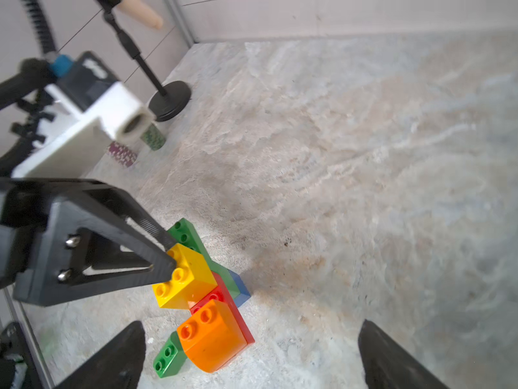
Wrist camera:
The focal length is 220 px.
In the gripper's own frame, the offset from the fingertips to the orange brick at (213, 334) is 1.0 inches left, 1.9 inches down and 1.3 inches forward.
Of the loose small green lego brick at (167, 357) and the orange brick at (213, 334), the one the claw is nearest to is the orange brick.
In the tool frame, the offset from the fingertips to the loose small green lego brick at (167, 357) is 3.7 inches left, 6.5 inches down and 3.4 inches forward.
